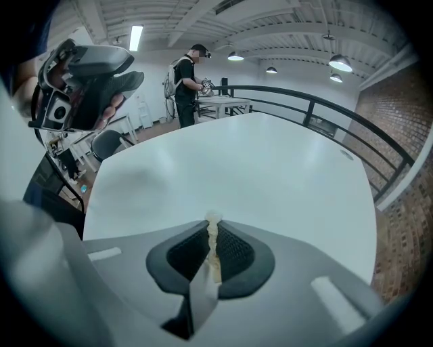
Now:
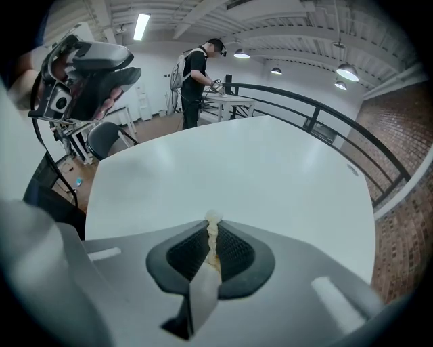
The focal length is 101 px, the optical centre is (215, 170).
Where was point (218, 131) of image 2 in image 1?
[205, 129]
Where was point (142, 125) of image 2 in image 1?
[143, 132]
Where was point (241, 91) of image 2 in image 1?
[237, 92]
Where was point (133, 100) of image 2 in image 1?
[133, 109]
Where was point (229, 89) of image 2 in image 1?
[225, 91]
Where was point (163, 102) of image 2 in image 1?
[162, 109]
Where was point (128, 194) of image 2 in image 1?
[124, 182]
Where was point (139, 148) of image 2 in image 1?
[137, 148]
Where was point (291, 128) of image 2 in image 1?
[280, 121]
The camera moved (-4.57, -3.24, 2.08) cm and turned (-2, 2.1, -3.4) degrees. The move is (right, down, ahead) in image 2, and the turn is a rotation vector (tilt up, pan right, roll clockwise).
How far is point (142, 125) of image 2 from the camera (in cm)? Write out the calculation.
In image 1: (143, 132)
Lens distortion: too large to triangulate
Estimated depth ≈ 249.3 cm
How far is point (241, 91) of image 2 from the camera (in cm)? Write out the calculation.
In image 1: (237, 92)
Lens distortion: too large to triangulate
Estimated depth ≈ 381.6 cm
